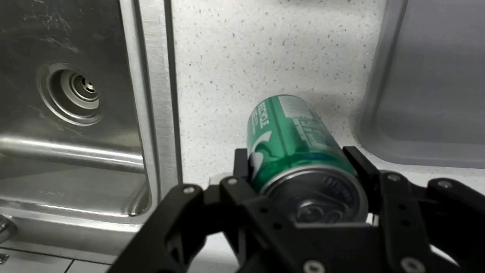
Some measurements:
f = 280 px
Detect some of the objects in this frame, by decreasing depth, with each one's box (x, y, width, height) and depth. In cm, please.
- stainless steel sink: [0, 0, 181, 255], 50.5 cm
- gray plastic tray: [357, 0, 128, 168], 27.6 cm

